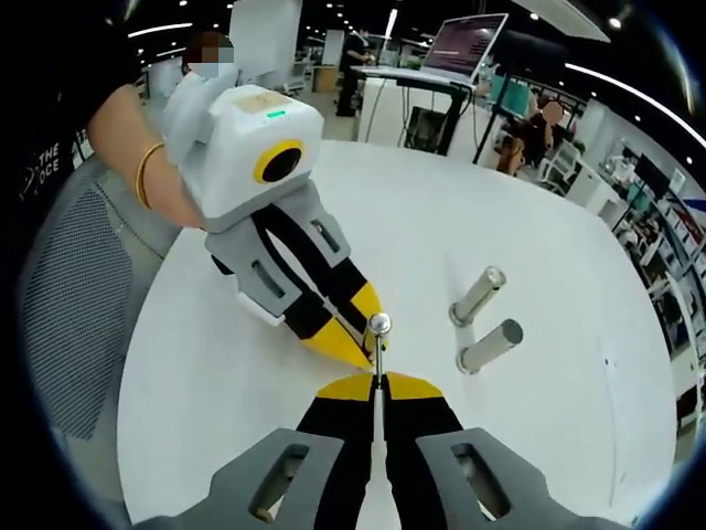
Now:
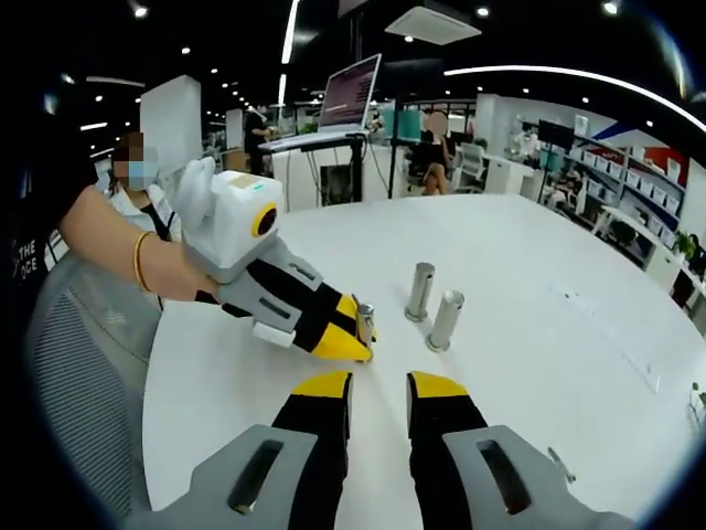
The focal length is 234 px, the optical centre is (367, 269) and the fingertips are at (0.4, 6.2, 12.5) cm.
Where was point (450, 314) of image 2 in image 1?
[499, 346]
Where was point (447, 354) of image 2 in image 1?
[472, 379]
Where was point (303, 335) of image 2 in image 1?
[298, 321]
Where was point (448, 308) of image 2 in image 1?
[501, 341]
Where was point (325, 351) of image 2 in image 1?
[322, 346]
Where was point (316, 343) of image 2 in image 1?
[312, 334]
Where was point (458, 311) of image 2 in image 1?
[509, 348]
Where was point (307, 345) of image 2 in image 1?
[301, 332]
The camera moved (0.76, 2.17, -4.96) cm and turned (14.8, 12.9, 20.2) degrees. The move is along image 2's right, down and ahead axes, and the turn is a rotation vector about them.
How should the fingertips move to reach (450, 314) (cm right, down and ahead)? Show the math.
Match in image 1: (499, 346)
Lens distortion: significant, but it mostly cancels in the depth
Corrected for the turn = (499, 346) rotated by (-14.8, -12.9, -20.2) degrees = (474, 363)
Shift in y = 363 - 314 = 49 px
Pixels from centre = 363 - 269 = 94 px
Depth = (focal length * move down - pixels from centre * move ahead) / shift = (234 * 2.17 - 94 * (-4.96)) / 49 = (507.78 - (-466.24)) / 49 = 974.02 / 49 = 19.9 cm
Right of the camera ≈ 7.4 cm
Down from the camera ≈ 4.1 cm
From the fingertips = (right, down, depth) - fingertips = (7.4, 4.1, 19.9) - (0.4, 6.2, 12.5) = (7.0, -2.1, 7.4) cm
Is that point where the fingertips would close? no
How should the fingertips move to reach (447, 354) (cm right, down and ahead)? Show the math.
Match in image 1: (472, 379)
Lens distortion: significant, but it mostly cancels in the depth
Corrected for the turn = (472, 379) rotated by (-14.8, -12.9, -20.2) degrees = (467, 409)
Shift in y = 409 - 354 = 55 px
Pixels from centre = 409 - 269 = 140 px
Depth = (focal length * move down - pixels from centre * move ahead) / shift = (234 * 2.17 - 140 * (-4.96)) / 55 = (507.78 - (-694.4)) / 55 = 1202.18 / 55 = 21.9 cm
Right of the camera ≈ 8.1 cm
Down from the camera ≈ 8.7 cm
From the fingertips = (right, down, depth) - fingertips = (8.1, 8.7, 21.9) - (0.4, 6.2, 12.5) = (7.7, 2.5, 9.4) cm
Is that point where the fingertips would close? no
